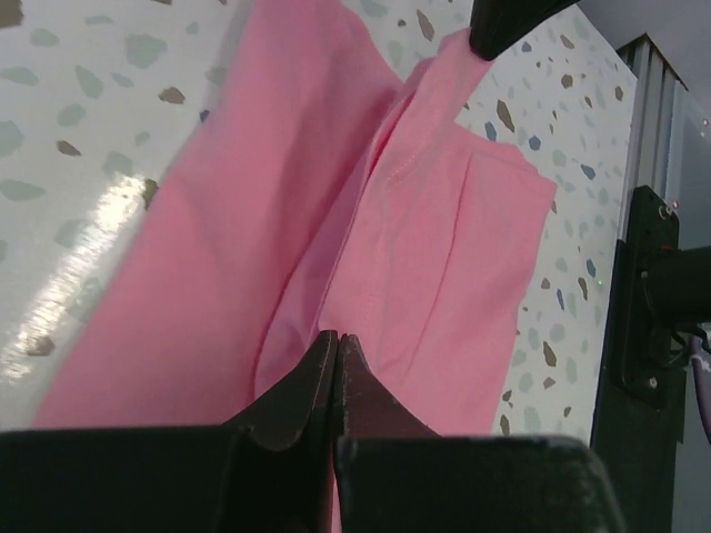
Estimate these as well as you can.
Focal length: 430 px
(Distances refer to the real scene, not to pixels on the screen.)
the spot at (x=498, y=408) distance from the spot at (x=68, y=258) - 24.9 cm
the spot at (x=642, y=459) to the spot at (x=448, y=500) straight line - 41.0 cm
closest to lens, the spot at (x=498, y=408) or the spot at (x=448, y=500) - The spot at (x=448, y=500)
the spot at (x=438, y=334) distance from the spot at (x=247, y=162) - 14.3 cm
closer one (the spot at (x=68, y=258), the spot at (x=642, y=459)) - The spot at (x=68, y=258)
the spot at (x=78, y=46) vs the spot at (x=438, y=334) nearer - The spot at (x=78, y=46)
the spot at (x=247, y=162) depth estimate - 20.7 cm
